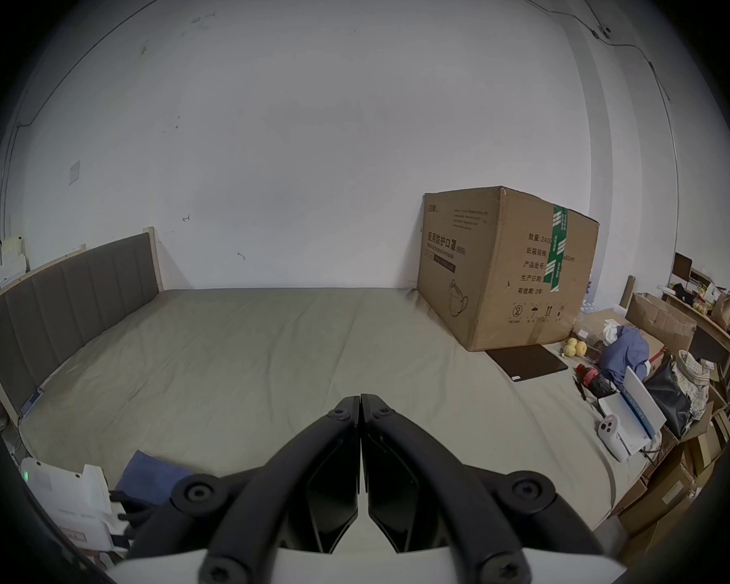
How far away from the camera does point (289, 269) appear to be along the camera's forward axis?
113.1 cm

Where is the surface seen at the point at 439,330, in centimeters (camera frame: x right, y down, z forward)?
(26.4, 13.6, 78.9)

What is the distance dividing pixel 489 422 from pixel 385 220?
0.957m

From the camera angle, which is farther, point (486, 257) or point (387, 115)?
point (387, 115)

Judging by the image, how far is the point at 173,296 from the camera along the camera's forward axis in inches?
37.65

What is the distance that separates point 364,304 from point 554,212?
79.5 centimetres

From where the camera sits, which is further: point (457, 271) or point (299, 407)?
point (457, 271)

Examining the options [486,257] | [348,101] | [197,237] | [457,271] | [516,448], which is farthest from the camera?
[197,237]

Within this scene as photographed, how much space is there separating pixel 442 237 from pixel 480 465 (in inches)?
31.49

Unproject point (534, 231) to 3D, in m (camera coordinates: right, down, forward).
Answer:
(0.491, -0.177, 0.543)

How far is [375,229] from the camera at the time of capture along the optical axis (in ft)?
3.640

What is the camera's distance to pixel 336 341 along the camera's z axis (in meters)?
0.694

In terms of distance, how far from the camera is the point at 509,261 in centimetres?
57.0

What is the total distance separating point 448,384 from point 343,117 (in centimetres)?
116.6

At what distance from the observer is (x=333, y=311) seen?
898mm

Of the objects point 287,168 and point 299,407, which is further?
point 287,168

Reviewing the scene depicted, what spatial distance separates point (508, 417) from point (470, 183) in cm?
110.4

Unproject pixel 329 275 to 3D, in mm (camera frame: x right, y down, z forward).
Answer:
(-180, -86, 1166)

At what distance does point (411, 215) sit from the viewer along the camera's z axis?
1102 mm

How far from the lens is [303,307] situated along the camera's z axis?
36.20 inches

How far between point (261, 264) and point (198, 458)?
972 mm

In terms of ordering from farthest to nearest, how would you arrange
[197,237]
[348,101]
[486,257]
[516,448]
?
[197,237] > [348,101] > [486,257] > [516,448]

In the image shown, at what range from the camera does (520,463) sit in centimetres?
29.1
